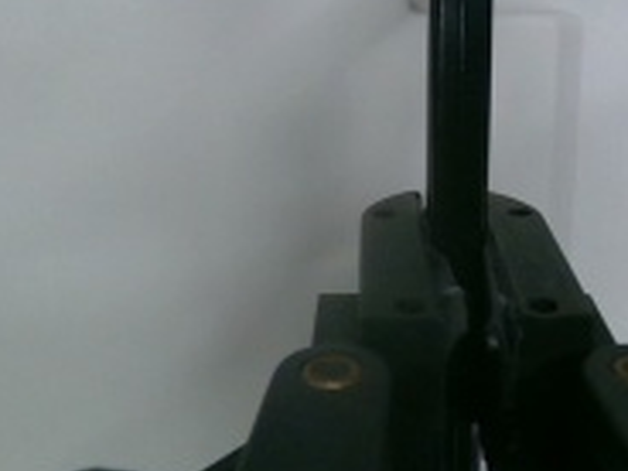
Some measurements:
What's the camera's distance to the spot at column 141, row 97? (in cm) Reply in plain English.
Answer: Its depth is about 14.2 cm.
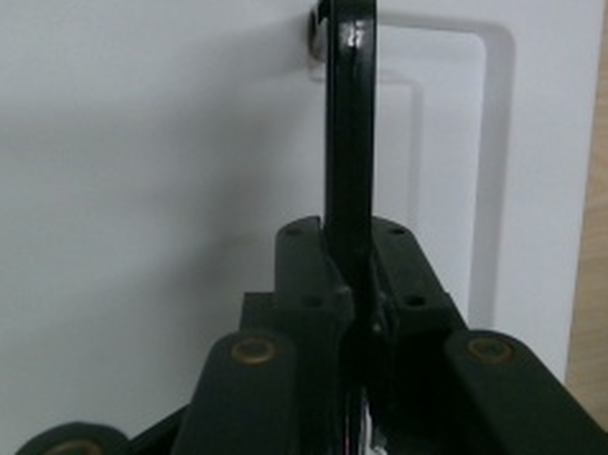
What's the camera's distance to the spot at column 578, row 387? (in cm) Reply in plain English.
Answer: Its depth is about 41.3 cm.
